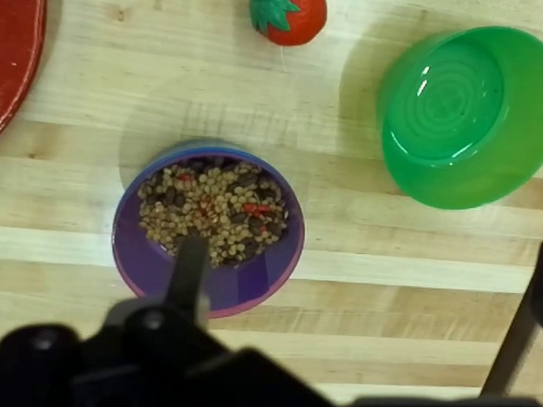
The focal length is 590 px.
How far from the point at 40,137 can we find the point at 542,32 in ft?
1.087

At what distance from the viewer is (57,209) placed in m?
0.396

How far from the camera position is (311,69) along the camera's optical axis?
37.8 cm

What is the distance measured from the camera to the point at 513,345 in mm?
520

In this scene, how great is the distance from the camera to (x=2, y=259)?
15.98 inches

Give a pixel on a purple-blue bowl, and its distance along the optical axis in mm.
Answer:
(225, 293), 401 mm

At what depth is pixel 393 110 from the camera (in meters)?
0.394

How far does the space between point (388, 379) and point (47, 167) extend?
0.328 meters

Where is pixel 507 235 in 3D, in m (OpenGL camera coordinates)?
(0.183, -0.024, -0.461)

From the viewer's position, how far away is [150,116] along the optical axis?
376mm

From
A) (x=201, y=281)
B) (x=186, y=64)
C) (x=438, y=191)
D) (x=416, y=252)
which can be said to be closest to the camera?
(x=201, y=281)

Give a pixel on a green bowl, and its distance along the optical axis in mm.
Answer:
(475, 119), 408 mm

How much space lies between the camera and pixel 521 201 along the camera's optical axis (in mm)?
449

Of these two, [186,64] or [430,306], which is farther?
[430,306]

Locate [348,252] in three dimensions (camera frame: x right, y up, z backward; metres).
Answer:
(0.057, -0.036, -0.445)

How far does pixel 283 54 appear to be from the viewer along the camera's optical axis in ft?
1.217

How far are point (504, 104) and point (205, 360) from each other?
0.365m

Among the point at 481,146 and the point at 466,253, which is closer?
the point at 481,146

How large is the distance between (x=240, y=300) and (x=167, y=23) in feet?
0.596
